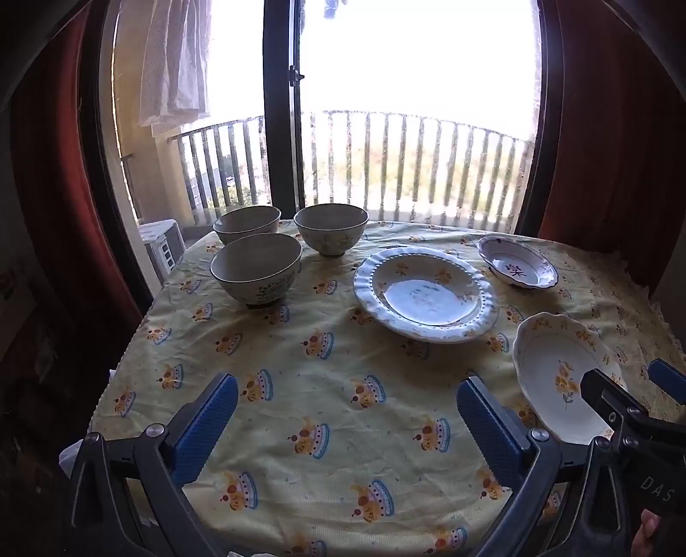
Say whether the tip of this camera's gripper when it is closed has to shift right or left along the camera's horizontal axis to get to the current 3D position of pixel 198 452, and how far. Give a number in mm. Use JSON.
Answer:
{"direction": "left", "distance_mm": 49}

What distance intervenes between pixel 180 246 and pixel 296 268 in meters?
1.520

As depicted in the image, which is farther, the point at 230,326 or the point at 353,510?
the point at 230,326

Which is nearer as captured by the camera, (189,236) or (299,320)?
(299,320)

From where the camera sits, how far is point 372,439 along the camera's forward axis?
0.220 metres

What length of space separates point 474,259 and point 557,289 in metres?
0.191

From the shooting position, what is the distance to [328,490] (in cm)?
18.1

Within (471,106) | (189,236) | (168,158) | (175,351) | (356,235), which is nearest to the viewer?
(175,351)

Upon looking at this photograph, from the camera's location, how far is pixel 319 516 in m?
0.161

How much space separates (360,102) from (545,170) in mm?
584

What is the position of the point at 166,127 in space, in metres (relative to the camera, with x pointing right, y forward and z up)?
(-0.825, 0.807, 0.793)

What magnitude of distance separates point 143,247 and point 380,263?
1235 millimetres

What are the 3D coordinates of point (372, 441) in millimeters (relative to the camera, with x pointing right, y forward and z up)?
(25, 218, -132)

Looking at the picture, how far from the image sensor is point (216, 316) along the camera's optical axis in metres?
0.340

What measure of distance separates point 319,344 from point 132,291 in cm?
118.7

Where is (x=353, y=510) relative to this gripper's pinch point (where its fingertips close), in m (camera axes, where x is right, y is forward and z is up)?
(0.007, 0.037, -0.140)

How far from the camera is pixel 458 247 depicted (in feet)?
1.655

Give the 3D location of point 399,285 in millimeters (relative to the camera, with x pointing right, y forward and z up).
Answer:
(79, 384, 20)

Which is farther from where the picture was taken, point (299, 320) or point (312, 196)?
point (312, 196)

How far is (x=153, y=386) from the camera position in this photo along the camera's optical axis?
24.0 centimetres

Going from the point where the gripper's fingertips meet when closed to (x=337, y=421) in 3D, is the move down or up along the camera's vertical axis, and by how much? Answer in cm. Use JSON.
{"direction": "down", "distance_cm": 8.3}

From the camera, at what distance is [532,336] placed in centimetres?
28.6

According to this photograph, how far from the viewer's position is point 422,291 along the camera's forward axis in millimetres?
379

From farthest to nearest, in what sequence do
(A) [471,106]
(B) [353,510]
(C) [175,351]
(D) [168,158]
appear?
(D) [168,158] → (A) [471,106] → (C) [175,351] → (B) [353,510]

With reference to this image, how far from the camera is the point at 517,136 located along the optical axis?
22.15 inches

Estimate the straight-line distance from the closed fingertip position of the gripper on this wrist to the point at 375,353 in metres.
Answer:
0.174

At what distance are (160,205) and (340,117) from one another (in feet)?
7.219
